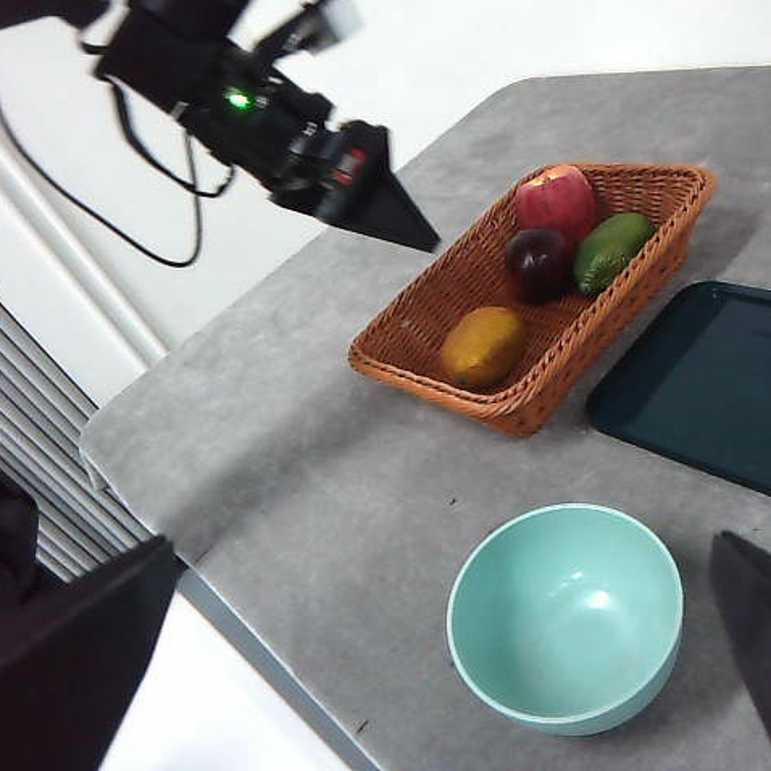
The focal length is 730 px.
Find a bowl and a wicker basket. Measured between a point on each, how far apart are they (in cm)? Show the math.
Bowl: pixel (566, 602), depth ≈ 40.6 cm
Wicker basket: pixel (542, 371), depth ≈ 48.7 cm
Difference across the image ≈ 13.0 cm
Depth difference = 48.7 - 40.6 = 8.1 cm
Total distance = √(difference across the image² + depth difference²) = √(13.0² + 8.1²) = 15.3 cm
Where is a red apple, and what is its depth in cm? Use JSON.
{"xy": [555, 199], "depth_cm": 62.4}
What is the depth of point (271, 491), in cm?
60.1
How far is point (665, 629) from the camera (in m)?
0.36
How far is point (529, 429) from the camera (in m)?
0.53
